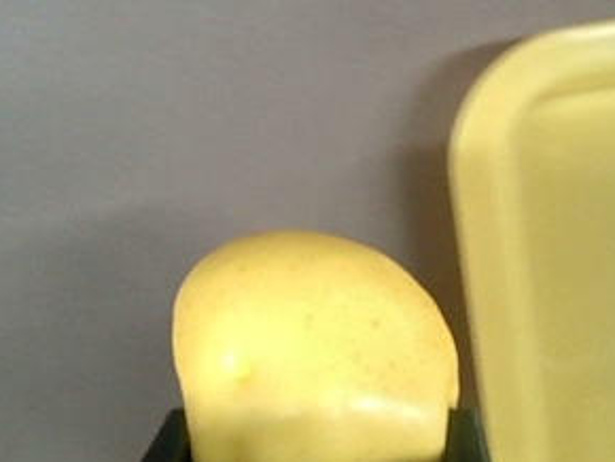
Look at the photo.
Depth reading at the spot at column 596, row 68 (cm)?
21.9 centimeters.

Which object lies further away from the lens, the yellow-orange potato at column 314, row 393 or the spot at column 164, row 234?
The spot at column 164, row 234.

Tell me how far into the scene the spot at column 28, row 176 sits, measured from the camera. I need it in cm.
23.5 centimeters.

